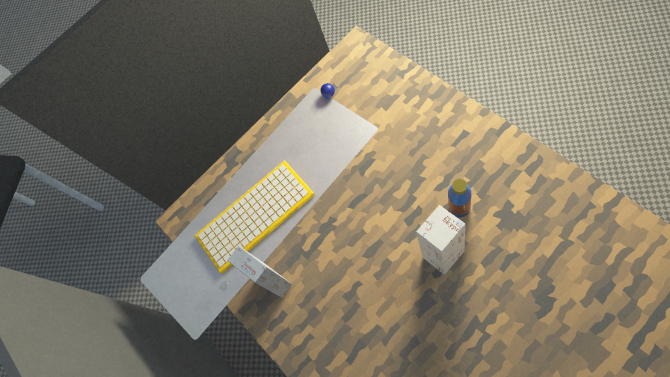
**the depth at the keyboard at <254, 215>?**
1.21 m

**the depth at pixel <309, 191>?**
1.21 m

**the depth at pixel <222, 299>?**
1.17 m

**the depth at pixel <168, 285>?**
1.21 m

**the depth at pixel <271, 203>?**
1.22 m

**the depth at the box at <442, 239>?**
0.90 m

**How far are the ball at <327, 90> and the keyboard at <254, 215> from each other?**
0.38 m

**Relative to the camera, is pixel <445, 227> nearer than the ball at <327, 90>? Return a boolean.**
true

